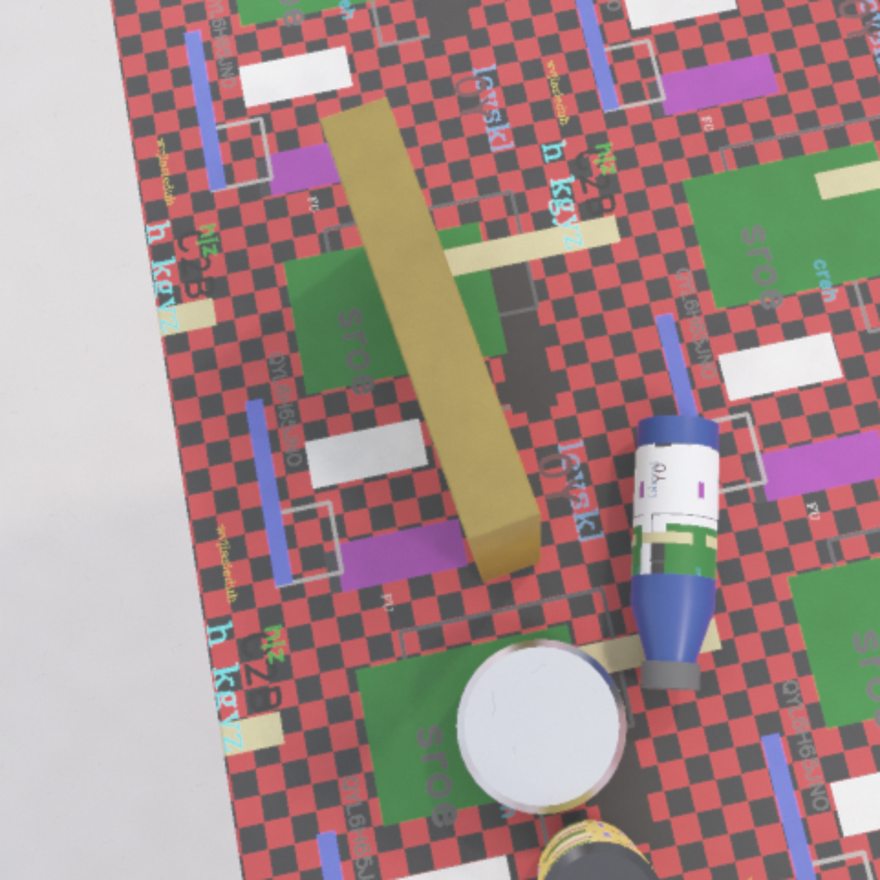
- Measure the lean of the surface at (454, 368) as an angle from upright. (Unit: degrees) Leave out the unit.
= 90
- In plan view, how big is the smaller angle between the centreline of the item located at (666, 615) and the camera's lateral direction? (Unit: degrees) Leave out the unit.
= 86
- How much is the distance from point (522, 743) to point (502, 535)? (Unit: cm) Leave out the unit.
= 13.6
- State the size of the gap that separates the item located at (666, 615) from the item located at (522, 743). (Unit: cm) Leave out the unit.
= 1.2
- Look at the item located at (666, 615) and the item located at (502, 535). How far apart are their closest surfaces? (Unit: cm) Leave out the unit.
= 4.8
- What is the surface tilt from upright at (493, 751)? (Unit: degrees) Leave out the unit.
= 90
